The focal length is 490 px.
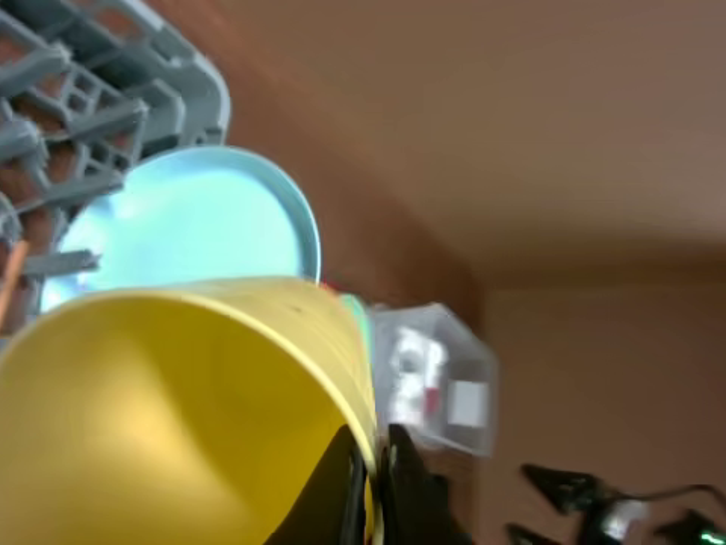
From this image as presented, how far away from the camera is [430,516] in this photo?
0.195 ft

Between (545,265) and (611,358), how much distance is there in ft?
0.76

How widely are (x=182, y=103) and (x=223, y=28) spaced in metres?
0.17

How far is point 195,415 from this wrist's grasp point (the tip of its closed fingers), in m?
0.06

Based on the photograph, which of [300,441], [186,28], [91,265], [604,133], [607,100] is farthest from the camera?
[604,133]

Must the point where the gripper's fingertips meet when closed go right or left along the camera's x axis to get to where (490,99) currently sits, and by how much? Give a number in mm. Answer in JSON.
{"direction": "right", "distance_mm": 153}

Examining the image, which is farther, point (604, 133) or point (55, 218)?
point (604, 133)

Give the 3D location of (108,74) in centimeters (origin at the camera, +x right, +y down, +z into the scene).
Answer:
(-19.1, -14.8, 37.0)

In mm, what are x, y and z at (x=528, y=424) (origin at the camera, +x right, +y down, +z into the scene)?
(358, 328, 1047)

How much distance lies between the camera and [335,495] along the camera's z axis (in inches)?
2.58

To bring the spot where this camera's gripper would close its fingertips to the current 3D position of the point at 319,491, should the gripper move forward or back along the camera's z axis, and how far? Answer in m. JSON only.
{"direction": "back", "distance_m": 0.029}

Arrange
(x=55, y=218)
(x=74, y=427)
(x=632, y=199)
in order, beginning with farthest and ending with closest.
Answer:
(x=632, y=199) → (x=55, y=218) → (x=74, y=427)

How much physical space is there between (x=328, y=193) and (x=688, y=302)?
77.3cm

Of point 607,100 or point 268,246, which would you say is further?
point 607,100

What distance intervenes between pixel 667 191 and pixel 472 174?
29.2cm

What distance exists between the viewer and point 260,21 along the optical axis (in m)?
0.52

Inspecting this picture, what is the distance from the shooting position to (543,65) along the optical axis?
1.730ft

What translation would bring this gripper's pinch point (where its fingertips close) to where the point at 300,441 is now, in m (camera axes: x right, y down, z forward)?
(-0.020, 0.015, 0.048)

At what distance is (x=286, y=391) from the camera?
0.480 ft

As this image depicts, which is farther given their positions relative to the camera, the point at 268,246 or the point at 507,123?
the point at 507,123

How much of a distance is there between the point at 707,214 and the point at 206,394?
2.859 ft

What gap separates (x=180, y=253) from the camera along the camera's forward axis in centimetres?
33.1

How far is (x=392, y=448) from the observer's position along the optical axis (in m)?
0.08

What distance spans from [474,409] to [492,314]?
329mm

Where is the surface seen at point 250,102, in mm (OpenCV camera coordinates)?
(-121, -183, 532)

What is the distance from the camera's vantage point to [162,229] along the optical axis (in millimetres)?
339

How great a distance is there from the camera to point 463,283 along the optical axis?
1038 mm
